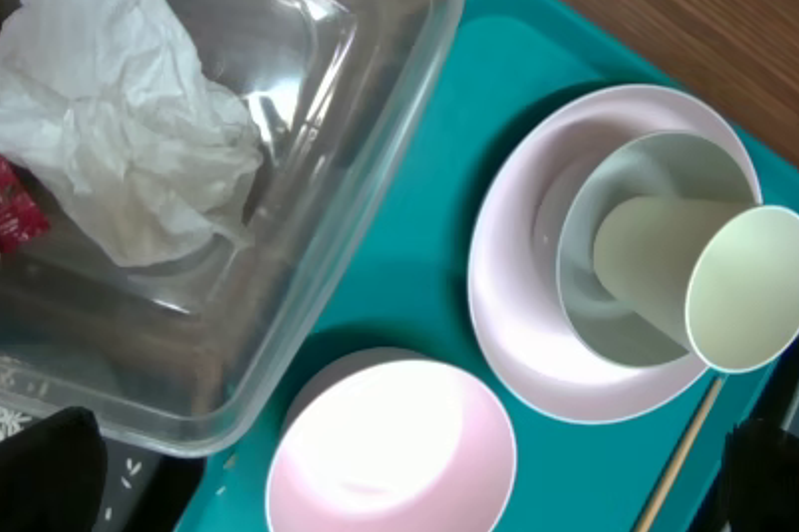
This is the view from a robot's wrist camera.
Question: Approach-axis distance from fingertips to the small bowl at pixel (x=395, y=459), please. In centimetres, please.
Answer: 17.5 centimetres.

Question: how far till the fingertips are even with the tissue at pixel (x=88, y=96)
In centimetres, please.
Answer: 16.4 centimetres.

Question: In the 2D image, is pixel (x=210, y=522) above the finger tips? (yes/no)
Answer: No.

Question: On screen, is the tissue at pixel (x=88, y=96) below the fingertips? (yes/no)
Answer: No.

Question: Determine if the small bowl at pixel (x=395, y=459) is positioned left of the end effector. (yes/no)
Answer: Yes.

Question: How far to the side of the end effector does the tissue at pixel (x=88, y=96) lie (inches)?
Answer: 4.8 inches left.

